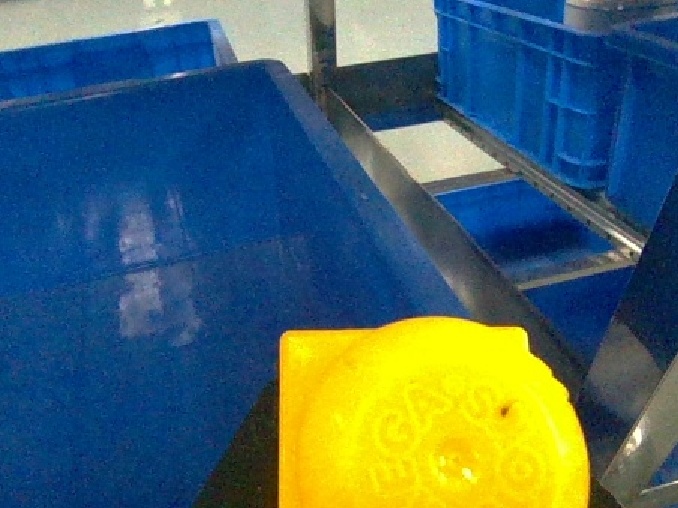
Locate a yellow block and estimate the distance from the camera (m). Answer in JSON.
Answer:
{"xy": [432, 457], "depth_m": 0.059}

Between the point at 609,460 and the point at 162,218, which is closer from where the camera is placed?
the point at 609,460

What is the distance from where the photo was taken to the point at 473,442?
0.059m

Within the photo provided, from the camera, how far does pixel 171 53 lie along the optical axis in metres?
0.879

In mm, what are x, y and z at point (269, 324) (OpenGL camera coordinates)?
(-56, -57, -486)

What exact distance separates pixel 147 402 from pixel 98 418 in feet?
0.116

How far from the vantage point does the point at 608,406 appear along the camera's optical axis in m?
0.307

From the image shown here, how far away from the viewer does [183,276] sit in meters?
0.542

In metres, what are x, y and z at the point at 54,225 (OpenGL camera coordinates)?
(-0.247, 0.025, -0.519)

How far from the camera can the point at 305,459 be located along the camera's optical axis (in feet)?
0.208

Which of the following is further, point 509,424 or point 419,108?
point 419,108

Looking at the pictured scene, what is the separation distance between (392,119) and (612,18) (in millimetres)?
359

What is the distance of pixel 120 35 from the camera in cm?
86.1

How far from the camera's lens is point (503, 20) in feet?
2.431

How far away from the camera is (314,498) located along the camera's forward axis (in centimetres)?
6.1

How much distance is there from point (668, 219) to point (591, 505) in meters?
0.202

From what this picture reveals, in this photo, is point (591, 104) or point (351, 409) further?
point (591, 104)

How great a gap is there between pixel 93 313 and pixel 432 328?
19.64 inches
